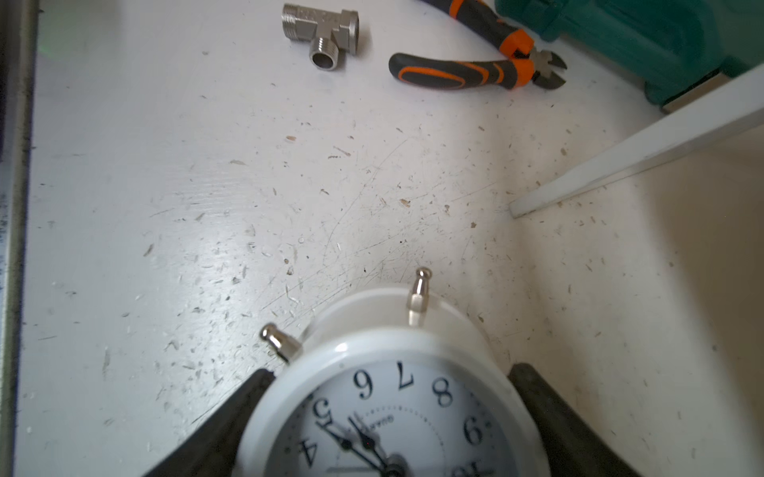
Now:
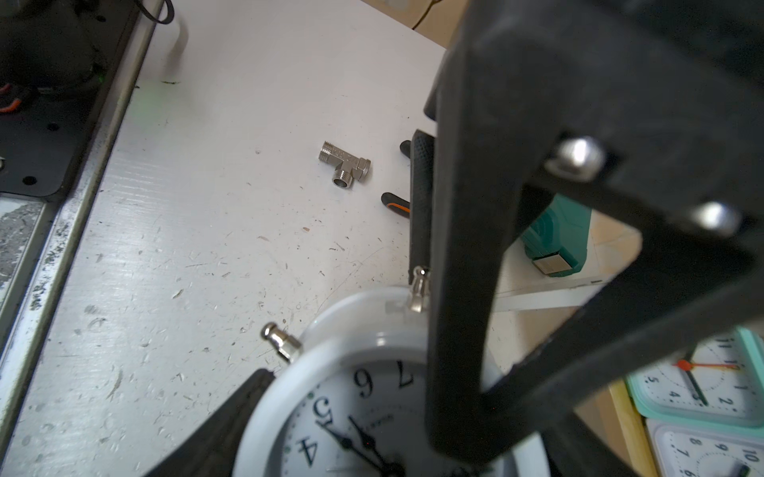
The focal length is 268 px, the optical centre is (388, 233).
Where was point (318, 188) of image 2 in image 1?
[296, 80]
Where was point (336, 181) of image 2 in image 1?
[317, 61]
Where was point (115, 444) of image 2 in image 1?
[121, 424]
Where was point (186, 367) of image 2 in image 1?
[177, 332]
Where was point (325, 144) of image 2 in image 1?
[285, 8]
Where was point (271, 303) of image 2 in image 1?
[265, 242]
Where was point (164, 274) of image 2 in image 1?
[128, 230]
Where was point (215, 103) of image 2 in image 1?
[138, 3]
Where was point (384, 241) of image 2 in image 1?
[408, 130]
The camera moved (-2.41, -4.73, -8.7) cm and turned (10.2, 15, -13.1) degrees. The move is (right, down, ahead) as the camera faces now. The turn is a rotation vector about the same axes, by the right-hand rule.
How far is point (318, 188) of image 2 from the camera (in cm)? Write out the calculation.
Match in image 1: (296, 80)
Lens distortion: small, but non-square pixels can throw off triangulation
Depth by eye ~ 28.5 cm
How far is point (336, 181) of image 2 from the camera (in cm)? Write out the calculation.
Match in image 1: (317, 61)
Lens distortion: small, but non-square pixels can throw off triangulation
Depth by eye ~ 29.2 cm
